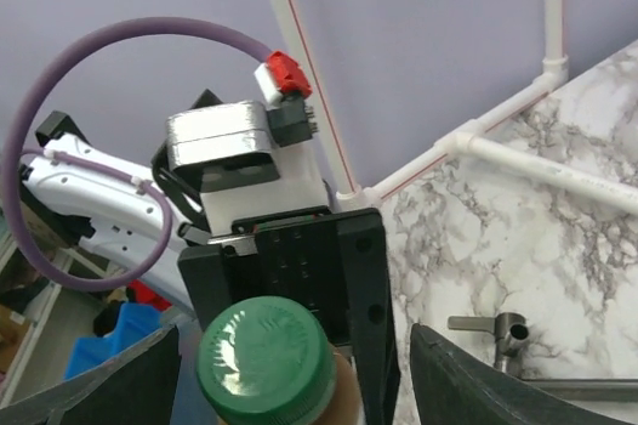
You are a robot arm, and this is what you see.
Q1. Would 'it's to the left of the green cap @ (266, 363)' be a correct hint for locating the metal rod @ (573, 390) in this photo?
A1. no

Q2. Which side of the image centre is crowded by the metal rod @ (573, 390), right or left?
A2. right

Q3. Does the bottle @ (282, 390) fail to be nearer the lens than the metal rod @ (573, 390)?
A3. no

